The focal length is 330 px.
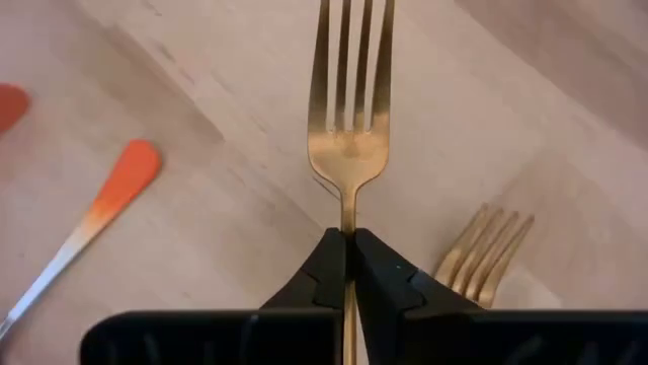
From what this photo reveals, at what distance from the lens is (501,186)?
0.451 feet

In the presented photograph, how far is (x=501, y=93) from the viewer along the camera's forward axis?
0.138 m

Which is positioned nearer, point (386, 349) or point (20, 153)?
point (386, 349)

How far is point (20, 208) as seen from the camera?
0.478 feet

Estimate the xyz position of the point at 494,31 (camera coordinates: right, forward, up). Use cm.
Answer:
(7.4, 13.8, 6.5)

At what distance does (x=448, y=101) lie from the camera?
139 millimetres

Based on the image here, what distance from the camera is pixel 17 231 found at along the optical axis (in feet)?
0.477

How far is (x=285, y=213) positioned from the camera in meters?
0.141

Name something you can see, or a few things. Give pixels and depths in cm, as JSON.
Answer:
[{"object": "gold fork", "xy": [351, 132], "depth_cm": 10.5}]

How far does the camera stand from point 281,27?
0.465 ft

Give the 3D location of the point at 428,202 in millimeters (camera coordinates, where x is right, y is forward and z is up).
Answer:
(45, 139, -8)

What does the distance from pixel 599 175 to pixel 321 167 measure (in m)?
0.121

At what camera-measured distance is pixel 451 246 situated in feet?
0.453

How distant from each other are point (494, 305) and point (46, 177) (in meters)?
0.204

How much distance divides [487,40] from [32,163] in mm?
207

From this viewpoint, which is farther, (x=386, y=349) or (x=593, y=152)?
(x=593, y=152)
